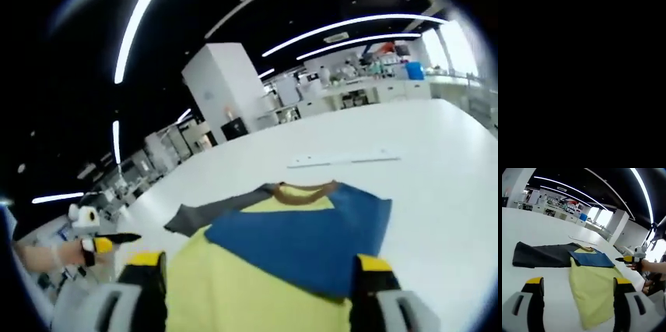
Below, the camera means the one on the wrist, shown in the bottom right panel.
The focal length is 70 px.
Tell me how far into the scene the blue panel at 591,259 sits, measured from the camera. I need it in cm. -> 38.7 cm
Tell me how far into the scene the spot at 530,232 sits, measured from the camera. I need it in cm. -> 32.6 cm
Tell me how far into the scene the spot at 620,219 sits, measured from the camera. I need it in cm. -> 371.9 cm
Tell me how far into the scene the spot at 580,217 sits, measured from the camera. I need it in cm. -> 265.7 cm
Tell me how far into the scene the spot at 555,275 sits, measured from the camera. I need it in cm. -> 21.2 cm
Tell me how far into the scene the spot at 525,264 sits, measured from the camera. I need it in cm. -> 16.6 cm
